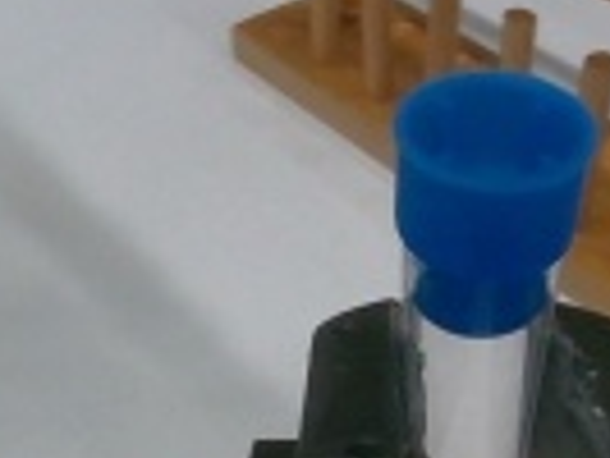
From the camera's point of view, is the surface at (x=291, y=387) or the surface at (x=415, y=38) farther away?
Answer: the surface at (x=415, y=38)
Work out how far the blue-capped tube at (x=488, y=281) is from the surface at (x=447, y=332). Measure in inches.
Answer: 0.3 in
Tell me the distance between the camera and the surface at (x=392, y=245). Measure in inches.
Answer: 12.8 in
Camera-to-surface at (x=447, y=332) range, in inches?
Answer: 2.9 in
From the camera, how far is the surface at (x=103, y=281), in inches?
Answer: 12.3 in
the blue-capped tube at (x=488, y=281) further from lens than the surface at (x=300, y=254)
Answer: no
